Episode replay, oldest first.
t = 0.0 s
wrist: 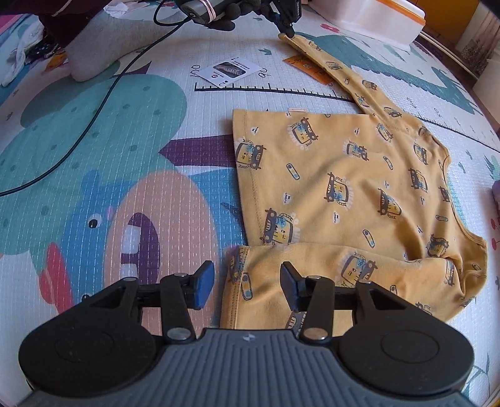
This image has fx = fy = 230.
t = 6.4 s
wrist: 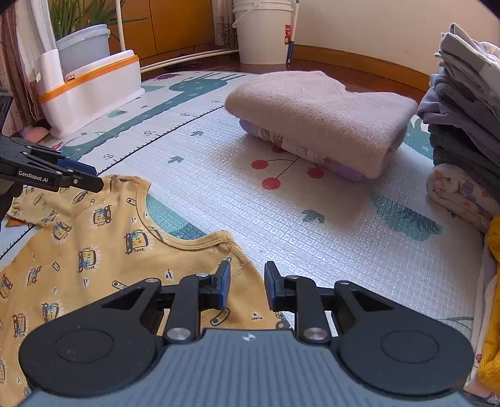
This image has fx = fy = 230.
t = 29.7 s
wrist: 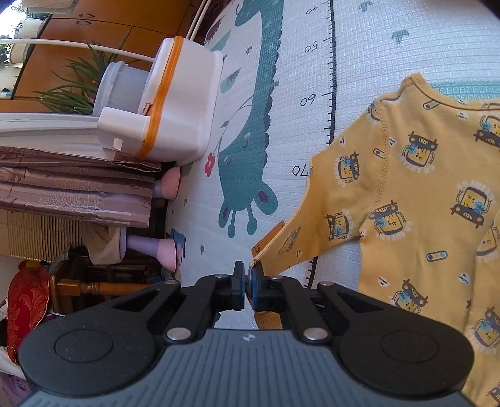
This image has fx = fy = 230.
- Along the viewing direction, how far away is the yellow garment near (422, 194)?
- Close to 6 inches.
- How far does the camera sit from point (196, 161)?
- 26 inches or so.
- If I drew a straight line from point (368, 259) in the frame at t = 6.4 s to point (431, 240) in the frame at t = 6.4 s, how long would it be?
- My estimate is 4 inches.
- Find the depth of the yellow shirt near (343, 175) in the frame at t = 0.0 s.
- Roughly 9 inches from the viewpoint.
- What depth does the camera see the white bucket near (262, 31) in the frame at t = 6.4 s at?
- It's roughly 37 inches from the lens.
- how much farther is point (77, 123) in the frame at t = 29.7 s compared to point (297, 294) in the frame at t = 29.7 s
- The gap is 20 inches.
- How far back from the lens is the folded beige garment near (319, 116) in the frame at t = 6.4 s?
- Maybe 9 inches.
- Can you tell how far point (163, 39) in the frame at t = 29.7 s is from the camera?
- Close to 40 inches.
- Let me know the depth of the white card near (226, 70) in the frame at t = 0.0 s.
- Somewhere near 12 inches.
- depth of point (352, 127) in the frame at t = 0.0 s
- Around 10 inches.
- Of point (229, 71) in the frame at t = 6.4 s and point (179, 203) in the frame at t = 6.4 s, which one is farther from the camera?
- Point (229, 71) in the frame at t = 6.4 s, by depth.
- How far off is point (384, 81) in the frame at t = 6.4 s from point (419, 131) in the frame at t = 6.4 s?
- Close to 27 inches.
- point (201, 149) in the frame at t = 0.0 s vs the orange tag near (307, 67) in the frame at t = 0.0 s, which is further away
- The orange tag near (307, 67) in the frame at t = 0.0 s lies farther out.
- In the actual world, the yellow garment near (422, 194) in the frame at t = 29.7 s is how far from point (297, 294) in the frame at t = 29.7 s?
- Close to 6 inches.
